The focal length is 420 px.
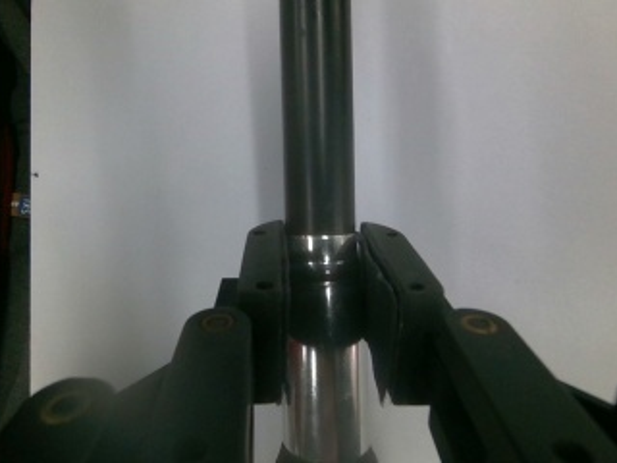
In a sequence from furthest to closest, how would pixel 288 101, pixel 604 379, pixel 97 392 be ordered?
pixel 604 379, pixel 288 101, pixel 97 392

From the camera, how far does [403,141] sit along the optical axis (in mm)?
155

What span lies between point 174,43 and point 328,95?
10.6cm

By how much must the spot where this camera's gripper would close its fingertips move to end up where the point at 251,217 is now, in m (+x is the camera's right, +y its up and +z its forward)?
(-0.024, 0.014, 0.042)

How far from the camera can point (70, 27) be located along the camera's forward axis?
0.525 feet

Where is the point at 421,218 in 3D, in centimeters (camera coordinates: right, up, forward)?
(4.0, 0.5, 15.3)

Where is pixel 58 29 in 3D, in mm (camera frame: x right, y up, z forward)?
(-100, 80, 160)

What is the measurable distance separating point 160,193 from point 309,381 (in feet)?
0.321

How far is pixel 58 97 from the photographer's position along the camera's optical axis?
0.520 feet

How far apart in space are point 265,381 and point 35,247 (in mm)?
130

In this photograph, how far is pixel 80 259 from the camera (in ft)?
0.508

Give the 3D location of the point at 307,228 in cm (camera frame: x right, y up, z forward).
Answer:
(0.0, 0.1, 8.6)

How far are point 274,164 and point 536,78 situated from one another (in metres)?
0.100

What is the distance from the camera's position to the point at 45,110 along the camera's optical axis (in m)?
0.158

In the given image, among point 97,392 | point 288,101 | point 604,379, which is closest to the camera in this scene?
point 97,392

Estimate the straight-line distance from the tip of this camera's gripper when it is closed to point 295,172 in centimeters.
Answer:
3.4

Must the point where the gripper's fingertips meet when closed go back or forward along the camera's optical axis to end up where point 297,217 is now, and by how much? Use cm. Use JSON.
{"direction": "back", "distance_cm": 2.6}

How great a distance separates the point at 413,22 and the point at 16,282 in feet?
0.795

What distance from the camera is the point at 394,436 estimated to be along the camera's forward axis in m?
0.147

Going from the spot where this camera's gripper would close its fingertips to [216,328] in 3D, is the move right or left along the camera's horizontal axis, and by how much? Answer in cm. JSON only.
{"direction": "left", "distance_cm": 1.7}

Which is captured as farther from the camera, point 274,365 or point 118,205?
point 118,205

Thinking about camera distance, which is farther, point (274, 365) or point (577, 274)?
point (577, 274)

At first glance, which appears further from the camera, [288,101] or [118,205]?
[118,205]

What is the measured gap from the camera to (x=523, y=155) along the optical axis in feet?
0.503

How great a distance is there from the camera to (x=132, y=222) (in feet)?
0.510

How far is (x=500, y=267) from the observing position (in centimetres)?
15.1

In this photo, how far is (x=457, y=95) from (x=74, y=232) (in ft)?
0.501
